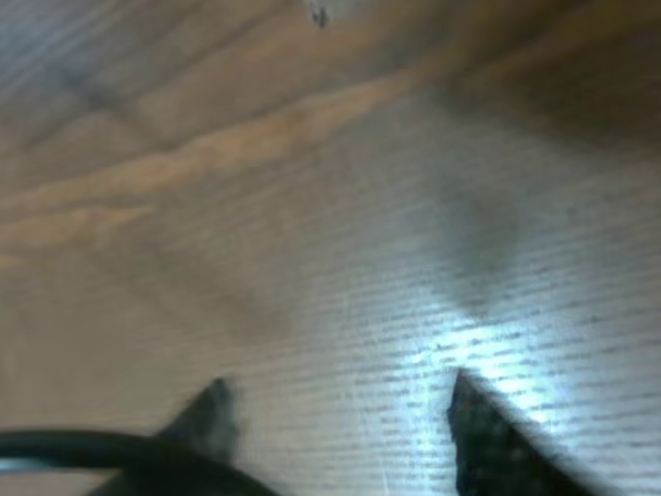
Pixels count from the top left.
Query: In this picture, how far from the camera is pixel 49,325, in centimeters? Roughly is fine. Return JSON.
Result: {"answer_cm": 28}
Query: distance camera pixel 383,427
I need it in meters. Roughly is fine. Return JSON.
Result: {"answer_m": 0.20}
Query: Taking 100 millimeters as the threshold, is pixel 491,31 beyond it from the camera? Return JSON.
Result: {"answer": true}
